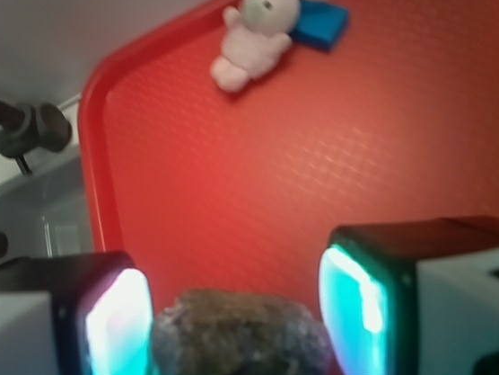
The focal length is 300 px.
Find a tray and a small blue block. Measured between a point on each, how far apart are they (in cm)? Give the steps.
Tray: pixel (224, 190), depth ≈ 21.4 cm
Small blue block: pixel (322, 23), depth ≈ 20.5 cm
Gap across the image ≈ 13.7 cm
Depth gap = 21.4 - 20.5 = 0.9 cm
Total distance = √(gap across the image² + depth gap²) = √(13.7² + 0.9²) = 13.7 cm
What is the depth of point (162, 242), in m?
0.218
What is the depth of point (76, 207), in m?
0.250
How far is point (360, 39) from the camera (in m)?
0.209
